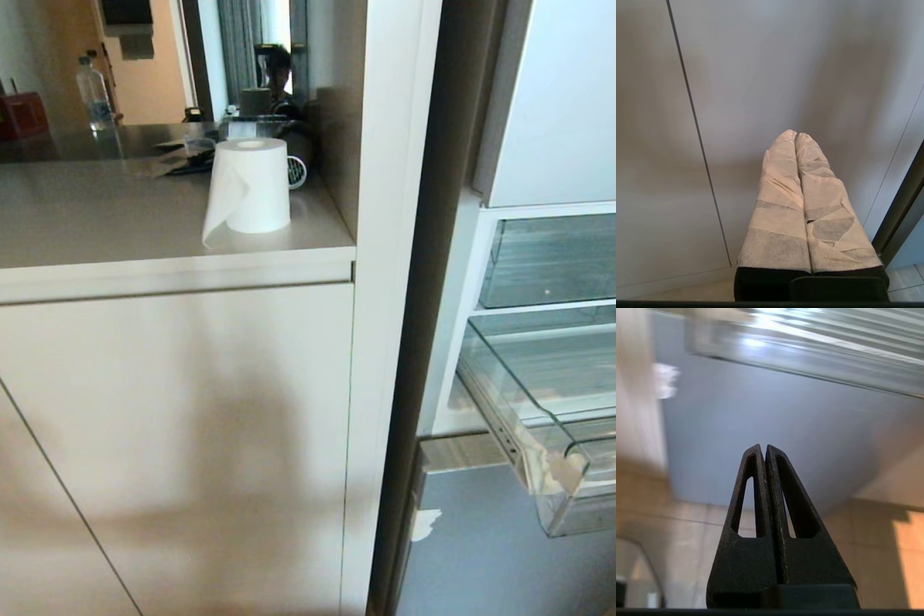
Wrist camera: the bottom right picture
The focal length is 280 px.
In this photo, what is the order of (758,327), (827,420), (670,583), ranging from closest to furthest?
(758,327) → (827,420) → (670,583)

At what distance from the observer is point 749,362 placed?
45.3 centimetres

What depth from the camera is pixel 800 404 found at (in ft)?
1.77

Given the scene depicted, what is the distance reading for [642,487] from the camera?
39.17 inches

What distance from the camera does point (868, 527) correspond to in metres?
1.12

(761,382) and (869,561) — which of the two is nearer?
(761,382)

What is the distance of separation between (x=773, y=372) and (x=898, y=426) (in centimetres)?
29.4

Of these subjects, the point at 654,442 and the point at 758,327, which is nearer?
the point at 758,327

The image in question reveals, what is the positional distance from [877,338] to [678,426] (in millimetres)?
414

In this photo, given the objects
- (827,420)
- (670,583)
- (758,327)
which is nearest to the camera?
(758,327)

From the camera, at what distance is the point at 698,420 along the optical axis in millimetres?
578

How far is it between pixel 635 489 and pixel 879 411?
0.86 metres

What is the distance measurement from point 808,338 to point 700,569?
783mm

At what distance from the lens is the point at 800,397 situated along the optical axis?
0.52 meters

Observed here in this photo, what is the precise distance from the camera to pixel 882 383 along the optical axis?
1.629 ft

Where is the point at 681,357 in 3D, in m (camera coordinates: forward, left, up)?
(0.439, 0.146, 0.172)

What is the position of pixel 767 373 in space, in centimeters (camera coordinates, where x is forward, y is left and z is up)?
(47.3, 0.6, 15.1)

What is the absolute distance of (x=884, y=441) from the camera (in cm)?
64.4

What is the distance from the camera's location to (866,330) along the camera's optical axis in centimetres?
44.1

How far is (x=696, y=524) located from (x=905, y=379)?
2.574ft

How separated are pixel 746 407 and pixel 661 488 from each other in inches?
24.45

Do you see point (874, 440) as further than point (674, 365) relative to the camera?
Yes

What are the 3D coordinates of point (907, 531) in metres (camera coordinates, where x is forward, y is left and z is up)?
(1.149, -0.537, -0.276)
